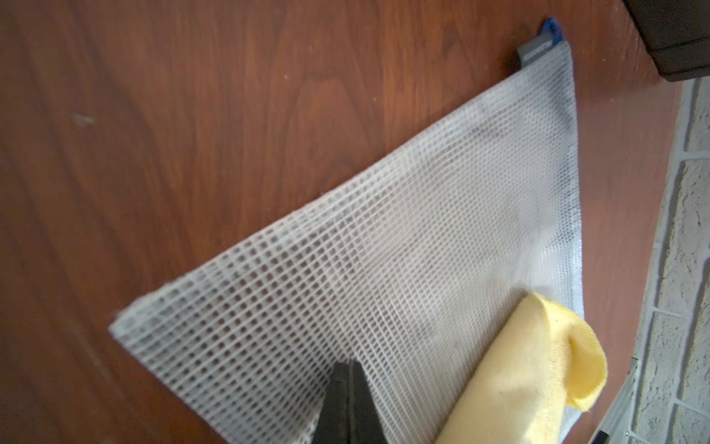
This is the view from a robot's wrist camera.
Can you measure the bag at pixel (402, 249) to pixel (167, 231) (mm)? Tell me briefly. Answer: They're about 78 millimetres apart.
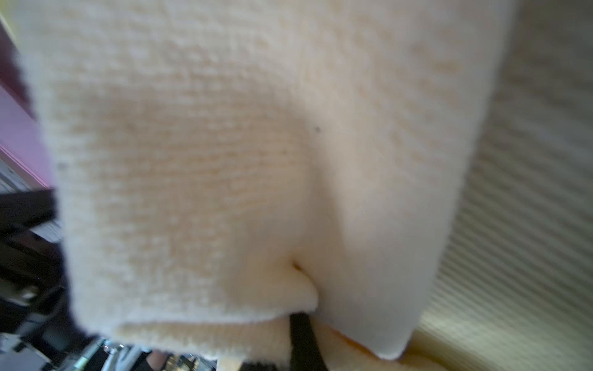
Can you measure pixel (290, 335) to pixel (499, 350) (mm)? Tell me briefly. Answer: They're about 73 millimetres apart.
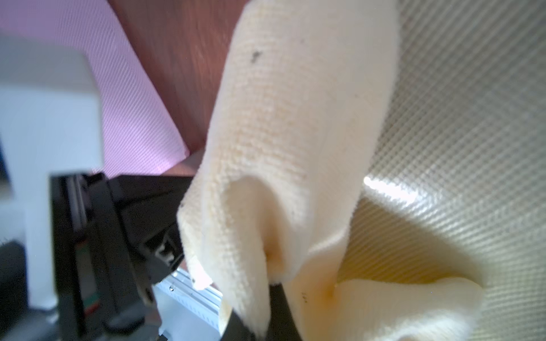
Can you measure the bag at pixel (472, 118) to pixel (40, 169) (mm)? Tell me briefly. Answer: They're about 156 millimetres apart.
